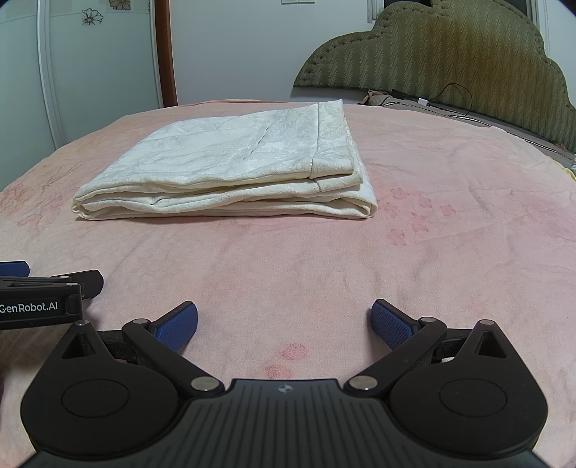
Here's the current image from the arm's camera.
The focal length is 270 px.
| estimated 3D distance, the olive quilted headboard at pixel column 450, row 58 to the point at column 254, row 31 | 102 centimeters |
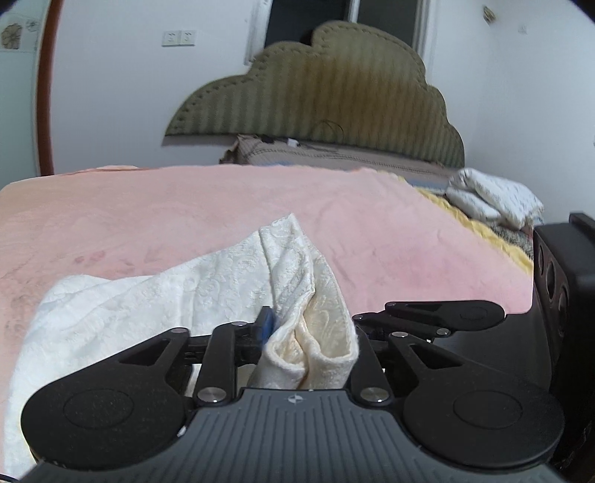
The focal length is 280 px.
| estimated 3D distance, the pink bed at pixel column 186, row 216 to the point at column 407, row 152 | 158 centimeters |
